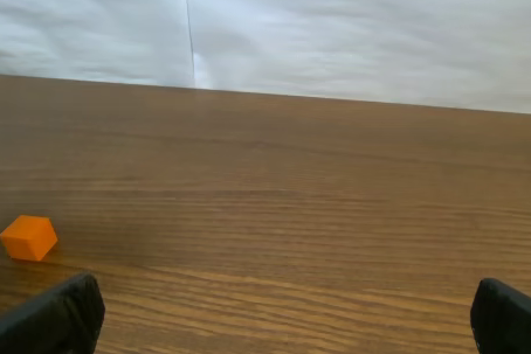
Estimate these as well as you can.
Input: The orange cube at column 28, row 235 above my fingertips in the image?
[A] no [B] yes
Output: [B]
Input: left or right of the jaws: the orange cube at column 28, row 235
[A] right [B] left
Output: [B]
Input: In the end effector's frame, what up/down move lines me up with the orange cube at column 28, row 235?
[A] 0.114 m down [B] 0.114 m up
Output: [A]
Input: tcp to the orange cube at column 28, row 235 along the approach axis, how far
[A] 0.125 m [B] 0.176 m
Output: [B]
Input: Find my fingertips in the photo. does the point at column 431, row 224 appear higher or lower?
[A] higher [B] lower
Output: [A]
